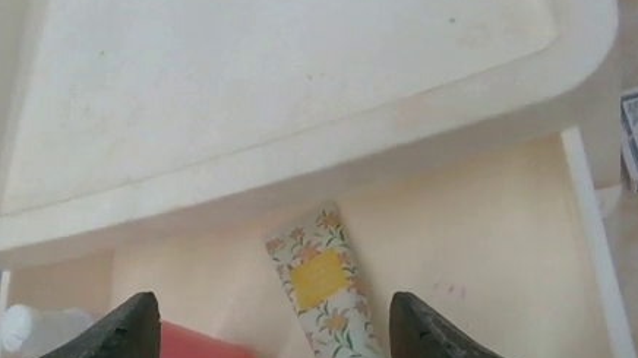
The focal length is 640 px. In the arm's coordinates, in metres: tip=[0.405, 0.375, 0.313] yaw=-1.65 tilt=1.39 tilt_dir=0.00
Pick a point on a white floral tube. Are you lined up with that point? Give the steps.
White floral tube: at (306, 246)
Going straight down, the gripper lands at: (340, 354)
Gap right in the picture ≈ -0.037 m
Gap up in the picture ≈ 0.072 m
Picture right, in the arm's axes = (cos(yaw), sin(yaw)) = (cos(-1.65), sin(-1.65)) = (-0.079, -0.997)
Picture up, in the arm's axes = (-sin(yaw), cos(yaw)) = (0.997, -0.079)
Move = gap right × picture right + gap up × picture up = -0.037 × (-0.079, -0.997) + 0.072 × (0.997, -0.079) = (0.075, 0.031) m
New position = tip + move = (0.405, 0.375) + (0.075, 0.031) = (0.480, 0.406) m
Length of the move = √(0.075² + 0.031²) = 0.081 m
Lined up (within 0.02 m)? 0.081 ≥ 0.02, so no
